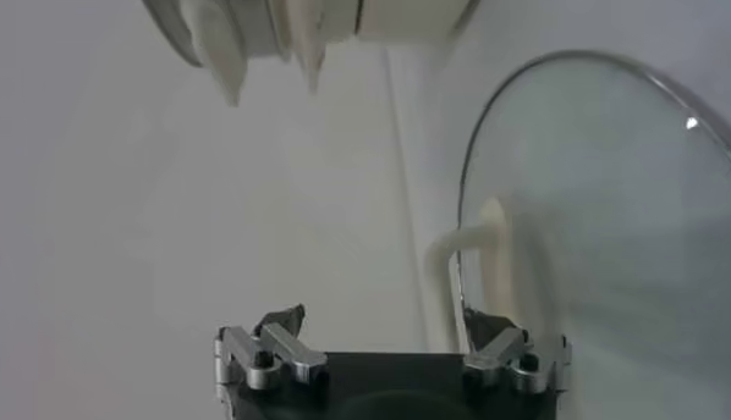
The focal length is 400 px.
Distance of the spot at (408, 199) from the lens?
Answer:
Estimated at 604 millimeters.
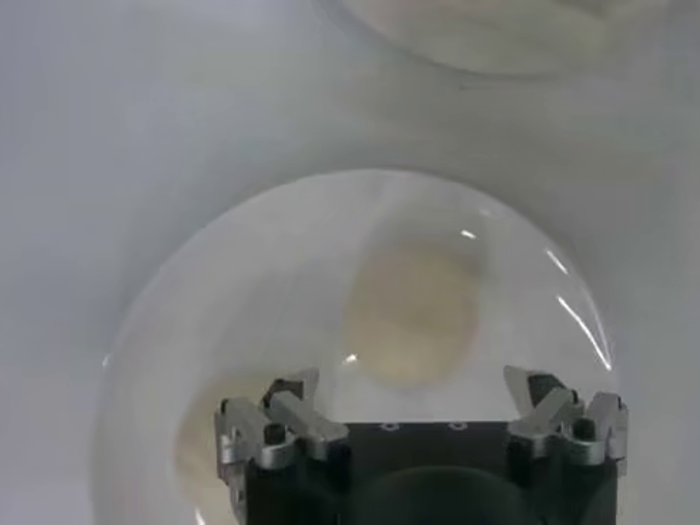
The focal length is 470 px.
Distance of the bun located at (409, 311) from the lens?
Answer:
Estimated at 287 millimeters.
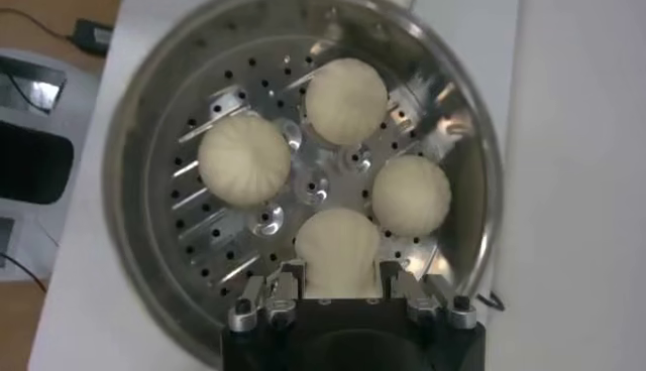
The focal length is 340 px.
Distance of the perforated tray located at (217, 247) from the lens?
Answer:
Estimated at 278 millimeters.
